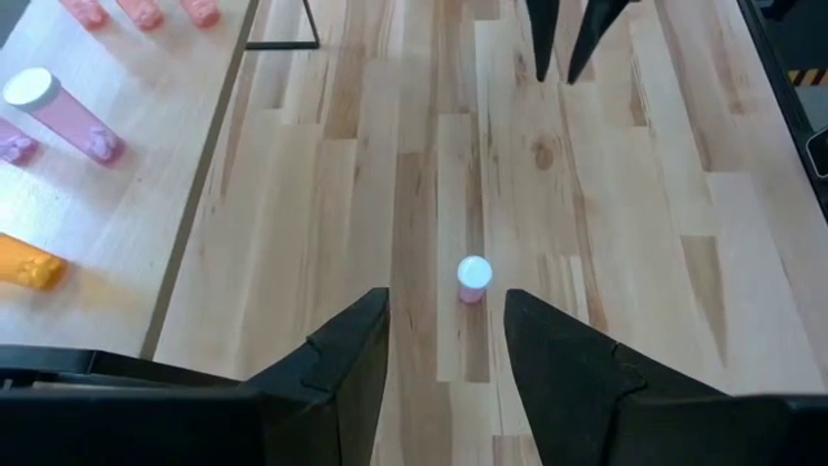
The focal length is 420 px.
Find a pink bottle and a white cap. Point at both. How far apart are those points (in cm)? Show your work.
Pink bottle: at (44, 102), depth ≈ 25.6 cm
White cap: at (475, 269), depth ≈ 32.6 cm
Offset in the image plane ≈ 29.6 cm
Depth offset = 32.6 - 25.6 = 7.0 cm
Straight-line distance = √(offset in the image plane² + depth offset²) = √(29.6² + 7.0²) = 30.4 cm
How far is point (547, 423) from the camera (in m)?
0.082
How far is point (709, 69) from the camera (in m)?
0.459
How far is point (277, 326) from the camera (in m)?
0.377
